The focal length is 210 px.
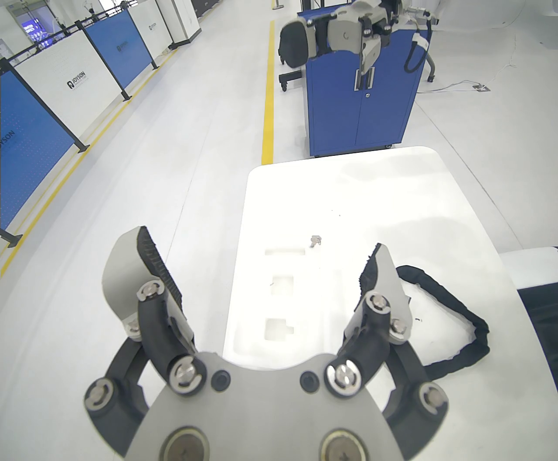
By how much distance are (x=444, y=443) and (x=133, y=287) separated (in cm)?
48.3

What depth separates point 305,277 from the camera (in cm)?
44.7

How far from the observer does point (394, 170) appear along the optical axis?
606mm

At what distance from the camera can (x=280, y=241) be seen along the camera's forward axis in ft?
1.69

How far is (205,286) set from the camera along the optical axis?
1168mm

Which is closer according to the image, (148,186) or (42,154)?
(148,186)

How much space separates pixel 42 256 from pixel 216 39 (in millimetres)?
5291

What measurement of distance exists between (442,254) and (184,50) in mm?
6125

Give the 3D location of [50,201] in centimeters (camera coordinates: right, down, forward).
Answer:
(-234.6, -35.9, 210.5)

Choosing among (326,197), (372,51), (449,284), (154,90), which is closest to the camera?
(372,51)

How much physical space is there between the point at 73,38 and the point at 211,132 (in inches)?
99.21

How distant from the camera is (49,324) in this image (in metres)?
1.24

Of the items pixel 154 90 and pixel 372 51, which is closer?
pixel 372 51

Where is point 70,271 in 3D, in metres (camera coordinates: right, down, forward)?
(-1.447, 0.275, 1.455)

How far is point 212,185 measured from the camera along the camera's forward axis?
1650mm

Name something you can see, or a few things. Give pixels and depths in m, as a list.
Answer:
- foam tray (261, 306): 0.428 m
- blue cabinet (361, 101): 1.181 m

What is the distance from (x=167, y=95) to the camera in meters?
3.00

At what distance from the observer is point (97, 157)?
7.872 ft
